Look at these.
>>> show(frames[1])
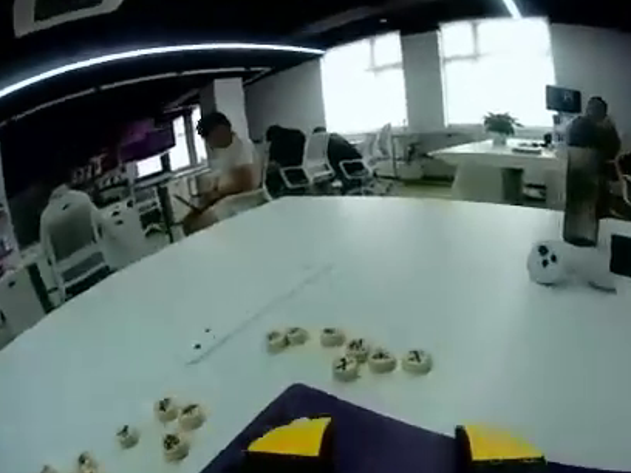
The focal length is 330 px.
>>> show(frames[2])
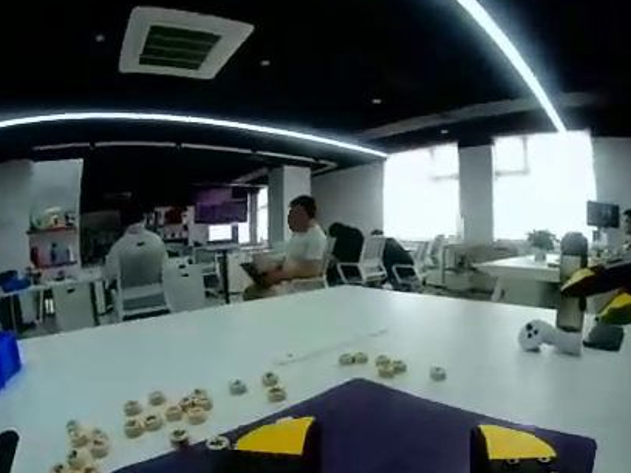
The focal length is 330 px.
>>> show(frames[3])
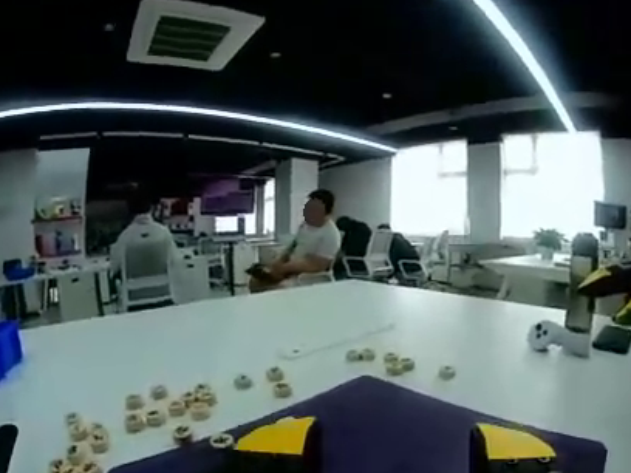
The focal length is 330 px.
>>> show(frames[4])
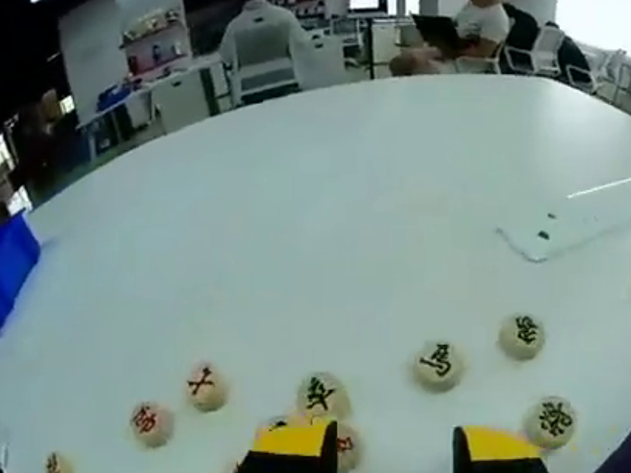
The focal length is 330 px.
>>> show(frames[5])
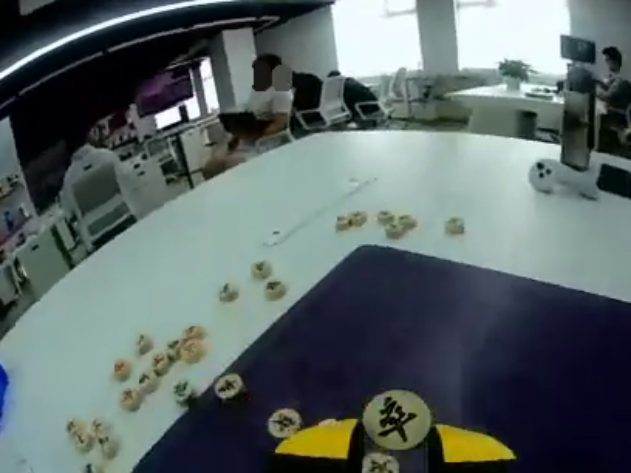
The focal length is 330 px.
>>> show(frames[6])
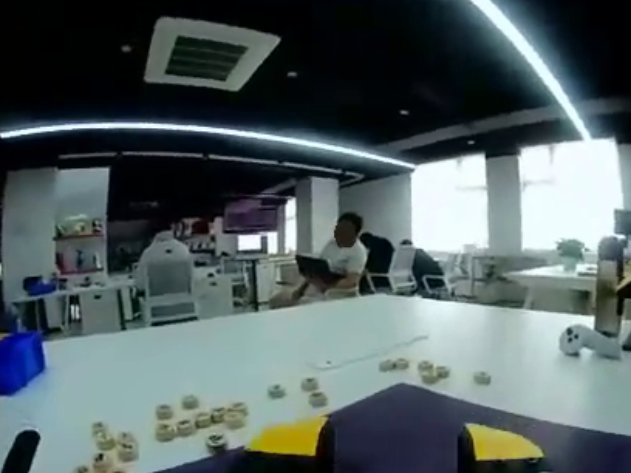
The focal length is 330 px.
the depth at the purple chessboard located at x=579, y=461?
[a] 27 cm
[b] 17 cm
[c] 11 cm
[b] 17 cm
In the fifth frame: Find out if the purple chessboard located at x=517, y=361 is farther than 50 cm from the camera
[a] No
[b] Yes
[a] No
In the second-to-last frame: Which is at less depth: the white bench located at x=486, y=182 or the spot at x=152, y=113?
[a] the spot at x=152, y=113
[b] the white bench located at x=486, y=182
[b] the white bench located at x=486, y=182
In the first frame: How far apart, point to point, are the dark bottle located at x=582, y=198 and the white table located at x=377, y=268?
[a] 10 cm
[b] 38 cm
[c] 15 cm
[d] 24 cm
[b] 38 cm
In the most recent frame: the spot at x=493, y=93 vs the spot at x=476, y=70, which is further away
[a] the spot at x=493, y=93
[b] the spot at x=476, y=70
[a] the spot at x=493, y=93
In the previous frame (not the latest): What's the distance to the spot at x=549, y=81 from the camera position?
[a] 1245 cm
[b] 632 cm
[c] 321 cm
[c] 321 cm
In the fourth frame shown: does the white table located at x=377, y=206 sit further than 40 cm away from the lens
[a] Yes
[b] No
[b] No
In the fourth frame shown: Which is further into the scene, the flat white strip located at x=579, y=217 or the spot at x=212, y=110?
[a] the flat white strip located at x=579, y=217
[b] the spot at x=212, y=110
[b] the spot at x=212, y=110
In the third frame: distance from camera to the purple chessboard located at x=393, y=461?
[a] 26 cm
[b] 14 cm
[a] 26 cm
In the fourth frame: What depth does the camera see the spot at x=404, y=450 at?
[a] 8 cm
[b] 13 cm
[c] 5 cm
[b] 13 cm
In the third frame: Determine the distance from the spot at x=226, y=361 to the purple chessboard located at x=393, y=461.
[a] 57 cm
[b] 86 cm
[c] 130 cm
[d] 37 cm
[d] 37 cm
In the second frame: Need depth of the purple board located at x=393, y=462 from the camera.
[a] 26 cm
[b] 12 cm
[a] 26 cm
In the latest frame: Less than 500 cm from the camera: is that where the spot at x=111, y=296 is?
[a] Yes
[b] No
[a] Yes
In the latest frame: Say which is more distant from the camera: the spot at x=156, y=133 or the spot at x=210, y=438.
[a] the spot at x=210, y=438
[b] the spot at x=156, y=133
[b] the spot at x=156, y=133
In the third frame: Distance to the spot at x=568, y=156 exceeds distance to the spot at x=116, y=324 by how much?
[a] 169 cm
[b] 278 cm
[b] 278 cm
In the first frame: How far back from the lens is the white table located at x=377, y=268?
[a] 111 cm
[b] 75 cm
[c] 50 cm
[c] 50 cm
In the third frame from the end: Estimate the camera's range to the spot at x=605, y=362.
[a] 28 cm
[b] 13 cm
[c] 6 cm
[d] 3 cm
[b] 13 cm
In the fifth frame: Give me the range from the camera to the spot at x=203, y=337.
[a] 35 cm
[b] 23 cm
[a] 35 cm
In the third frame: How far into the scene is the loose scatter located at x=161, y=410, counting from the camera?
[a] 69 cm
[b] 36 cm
[b] 36 cm
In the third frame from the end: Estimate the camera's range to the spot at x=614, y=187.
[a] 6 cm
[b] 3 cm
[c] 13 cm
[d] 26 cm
[d] 26 cm
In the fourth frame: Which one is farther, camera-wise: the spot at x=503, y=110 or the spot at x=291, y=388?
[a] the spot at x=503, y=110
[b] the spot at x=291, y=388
[a] the spot at x=503, y=110
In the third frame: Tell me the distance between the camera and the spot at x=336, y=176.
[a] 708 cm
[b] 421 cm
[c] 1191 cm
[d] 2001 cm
[a] 708 cm
